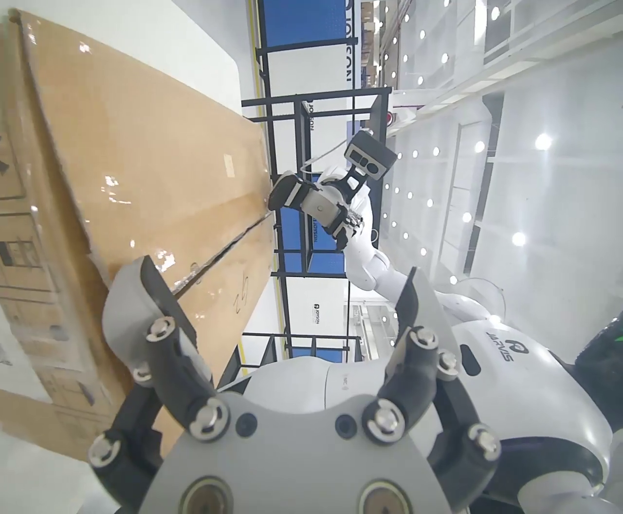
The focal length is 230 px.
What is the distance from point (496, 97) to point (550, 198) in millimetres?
2049

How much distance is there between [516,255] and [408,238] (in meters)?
2.134

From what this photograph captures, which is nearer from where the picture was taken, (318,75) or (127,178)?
(127,178)

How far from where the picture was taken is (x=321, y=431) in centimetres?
5.4

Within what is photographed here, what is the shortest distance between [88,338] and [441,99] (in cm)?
569.9

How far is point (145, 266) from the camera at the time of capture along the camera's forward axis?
92 millimetres

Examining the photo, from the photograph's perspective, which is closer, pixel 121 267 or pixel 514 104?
pixel 121 267

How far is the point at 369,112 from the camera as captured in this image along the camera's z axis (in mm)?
1070

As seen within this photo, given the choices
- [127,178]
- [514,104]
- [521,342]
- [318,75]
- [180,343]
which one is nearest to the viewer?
[180,343]

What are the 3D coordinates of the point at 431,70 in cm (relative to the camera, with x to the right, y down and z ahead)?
(255.3, -361.8, 418.2)

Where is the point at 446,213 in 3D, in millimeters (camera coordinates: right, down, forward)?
(3069, -973, 4717)

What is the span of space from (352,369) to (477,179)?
5167mm

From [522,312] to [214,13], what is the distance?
18.446ft

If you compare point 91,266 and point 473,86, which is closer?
point 91,266

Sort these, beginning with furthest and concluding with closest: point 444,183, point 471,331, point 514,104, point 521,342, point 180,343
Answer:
1. point 444,183
2. point 514,104
3. point 471,331
4. point 521,342
5. point 180,343

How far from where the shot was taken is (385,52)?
4.532 meters

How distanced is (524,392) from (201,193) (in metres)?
0.476

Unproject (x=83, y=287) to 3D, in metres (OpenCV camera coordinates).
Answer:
(-0.082, 0.010, 0.086)

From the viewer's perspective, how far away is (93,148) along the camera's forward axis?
0.087m

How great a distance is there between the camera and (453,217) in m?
4.600

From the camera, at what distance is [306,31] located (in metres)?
2.382

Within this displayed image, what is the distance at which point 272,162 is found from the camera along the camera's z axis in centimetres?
308.0

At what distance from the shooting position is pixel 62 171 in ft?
0.246
